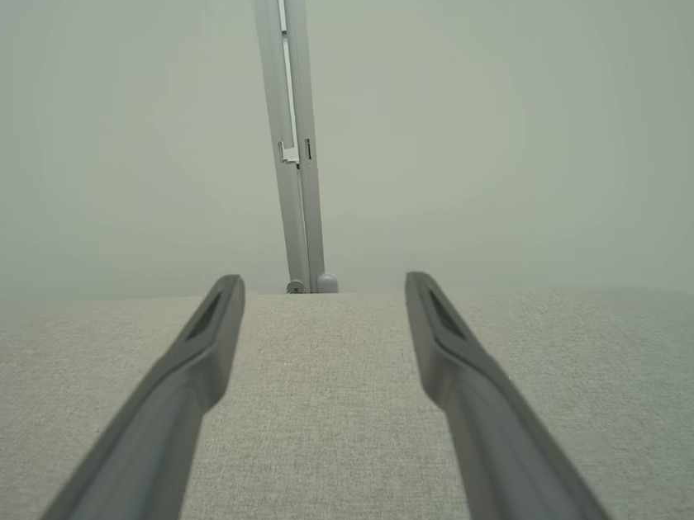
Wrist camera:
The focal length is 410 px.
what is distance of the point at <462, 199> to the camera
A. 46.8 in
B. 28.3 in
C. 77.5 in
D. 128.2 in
B.
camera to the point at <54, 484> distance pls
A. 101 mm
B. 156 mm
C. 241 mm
C.
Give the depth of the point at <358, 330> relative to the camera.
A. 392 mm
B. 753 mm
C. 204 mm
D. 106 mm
A.
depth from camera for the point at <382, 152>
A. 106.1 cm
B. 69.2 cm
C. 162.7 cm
B.
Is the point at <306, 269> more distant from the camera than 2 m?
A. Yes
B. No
B.
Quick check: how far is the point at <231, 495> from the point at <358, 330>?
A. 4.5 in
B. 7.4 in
B.
